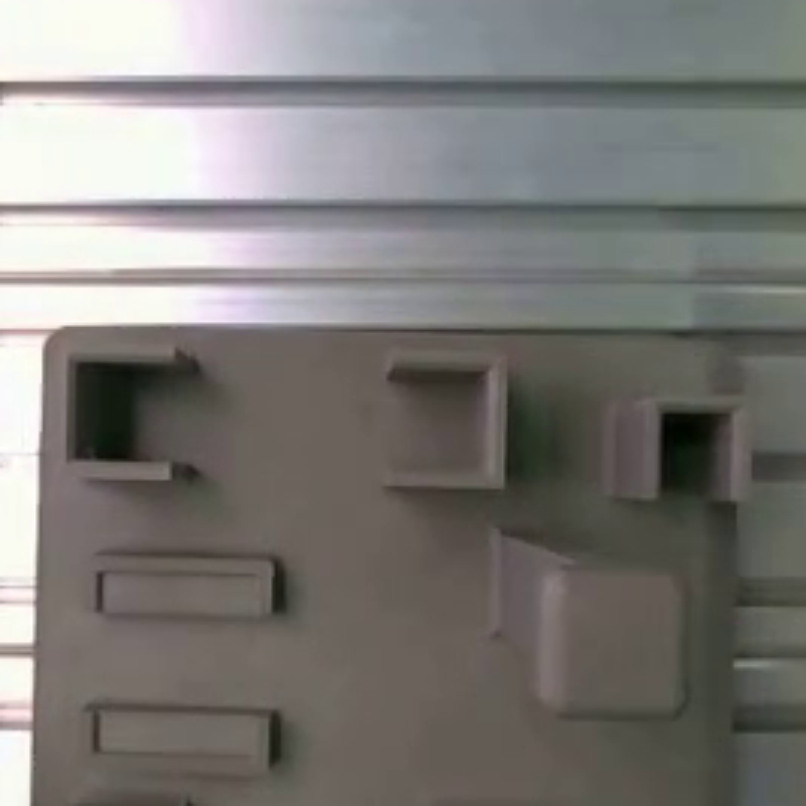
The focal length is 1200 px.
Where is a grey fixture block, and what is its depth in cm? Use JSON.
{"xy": [596, 629], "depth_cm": 23.3}
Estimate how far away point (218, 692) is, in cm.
37.1
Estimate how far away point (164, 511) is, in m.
0.373
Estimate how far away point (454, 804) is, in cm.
36.9
